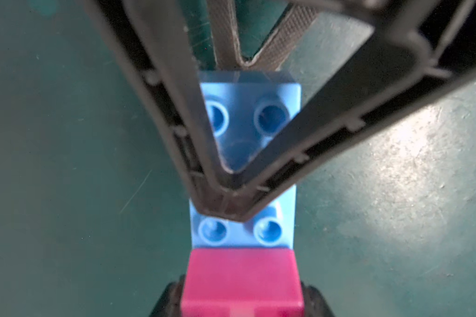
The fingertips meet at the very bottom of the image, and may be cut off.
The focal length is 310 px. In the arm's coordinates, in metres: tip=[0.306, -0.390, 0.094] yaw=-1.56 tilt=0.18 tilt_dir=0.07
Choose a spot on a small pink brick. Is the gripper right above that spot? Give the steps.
Small pink brick: at (241, 274)
Spot straight below the gripper: (246, 305)
Offset right in the image ≈ -0.001 m
Offset up in the image ≈ 0.015 m
Image right, in the arm's axes = (cos(yaw), sin(yaw)) = (cos(-1.56), sin(-1.56)) = (0.011, -1.000)
Image up, in the arm's axes = (-sin(yaw), cos(yaw)) = (1.000, 0.011)
Move = offset right * image right + offset up * image up = -0.001 * (0.011, -1.000) + 0.015 * (1.000, 0.011) = (0.015, 0.001) m
Target = tip + move = (0.306, -0.390) + (0.015, 0.001) = (0.321, -0.389) m
Length of the move = sqrt(0.015^2 + 0.001^2) = 0.015 m
Lined up (within 0.02 m)? 0.015 < 0.02, so yes
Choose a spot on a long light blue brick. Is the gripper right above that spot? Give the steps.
Long light blue brick: at (241, 120)
Spot straight below the gripper: (246, 305)
Offset right in the image ≈ -0.001 m
Offset up in the image ≈ 0.052 m
Image right, in the arm's axes = (cos(yaw), sin(yaw)) = (cos(-1.56), sin(-1.56)) = (0.011, -1.000)
Image up, in the arm's axes = (-sin(yaw), cos(yaw)) = (1.000, 0.011)
Move = offset right * image right + offset up * image up = -0.001 * (0.011, -1.000) + 0.052 * (1.000, 0.011) = (0.052, 0.002) m
Target = tip + move = (0.306, -0.390) + (0.052, 0.002) = (0.358, -0.388) m
Length of the move = sqrt(0.052^2 + 0.002^2) = 0.052 m
Lined up (within 0.02 m)? 0.052 >= 0.02, so no
